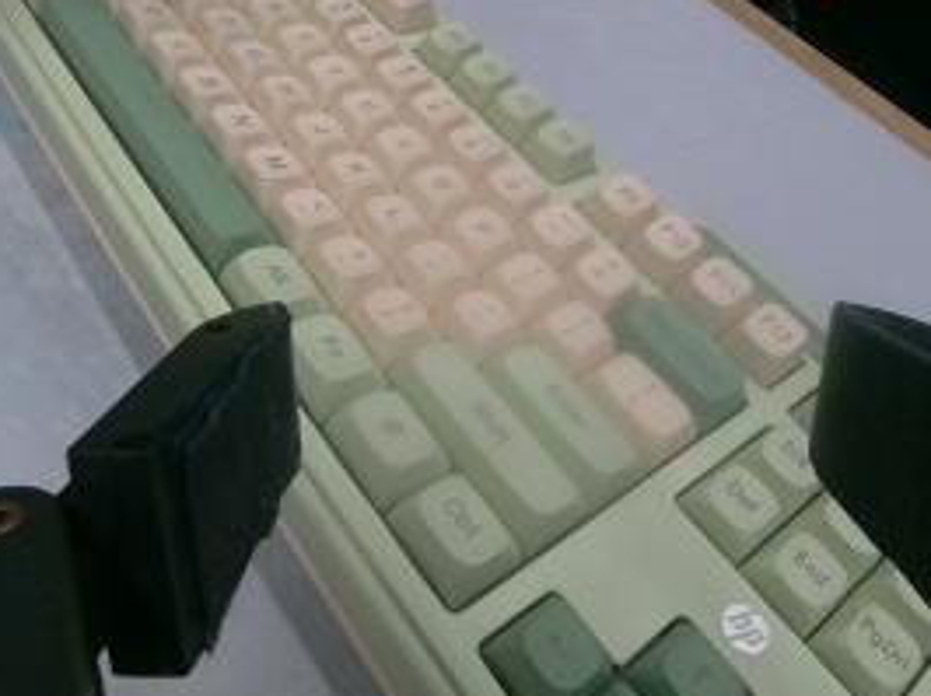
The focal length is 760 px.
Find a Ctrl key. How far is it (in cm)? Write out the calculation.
Location: (456, 543)
Edges: (421, 492), (489, 585)
Size in the image = √((489 − 421)² + (585 − 492)²) = 115 px
Actual size ≈ 2.2 cm
Depth = focal length × actual size / size in the image = 760 × 2.2 / 115 = 14.5 cm
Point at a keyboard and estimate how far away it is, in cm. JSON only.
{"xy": [603, 578], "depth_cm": 15.1}
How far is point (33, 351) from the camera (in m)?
0.174
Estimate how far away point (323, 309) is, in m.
0.172
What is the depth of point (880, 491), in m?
0.088
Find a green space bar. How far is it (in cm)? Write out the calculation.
Location: (183, 173)
Edges: (123, 145), (180, 105)
Size in the image = √((180 − 123)² + (145 − 105)²) = 70 px
Actual size ≈ 1.8 cm
Depth = focal length × actual size / size in the image = 760 × 1.8 / 70 = 19.5 cm
